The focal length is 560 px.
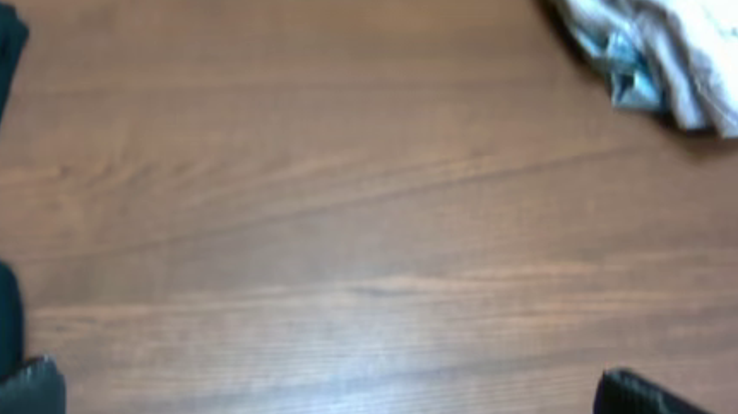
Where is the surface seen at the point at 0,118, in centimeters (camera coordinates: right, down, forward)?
(-30.3, -7.2, 43.3)

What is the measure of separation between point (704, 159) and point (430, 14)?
321 millimetres

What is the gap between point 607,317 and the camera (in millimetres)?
449

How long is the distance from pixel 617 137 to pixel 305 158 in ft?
1.04

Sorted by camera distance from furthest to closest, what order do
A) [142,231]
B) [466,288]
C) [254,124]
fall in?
[254,124], [466,288], [142,231]

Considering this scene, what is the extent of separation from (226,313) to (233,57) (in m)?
0.27

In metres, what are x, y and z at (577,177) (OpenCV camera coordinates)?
(0.193, -0.028, 0.529)

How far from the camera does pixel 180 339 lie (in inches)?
14.52

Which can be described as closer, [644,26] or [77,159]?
[77,159]

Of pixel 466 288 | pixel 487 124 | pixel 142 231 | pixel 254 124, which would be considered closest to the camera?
pixel 142 231

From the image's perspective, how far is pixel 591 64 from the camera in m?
0.62

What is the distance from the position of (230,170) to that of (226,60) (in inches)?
5.27

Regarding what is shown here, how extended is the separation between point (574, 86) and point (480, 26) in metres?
0.12

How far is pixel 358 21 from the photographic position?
59.6 cm

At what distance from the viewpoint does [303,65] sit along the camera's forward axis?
21.32 inches

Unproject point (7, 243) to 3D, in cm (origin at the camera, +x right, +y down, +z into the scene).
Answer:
(-25.8, 2.6, 37.9)

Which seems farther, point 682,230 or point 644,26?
point 644,26

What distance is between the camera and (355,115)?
0.52 meters

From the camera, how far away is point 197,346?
1.209 feet

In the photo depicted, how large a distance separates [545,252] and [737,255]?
18.5 cm

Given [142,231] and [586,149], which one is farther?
[586,149]

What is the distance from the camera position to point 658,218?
52.0 centimetres

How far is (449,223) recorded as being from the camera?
0.47 metres
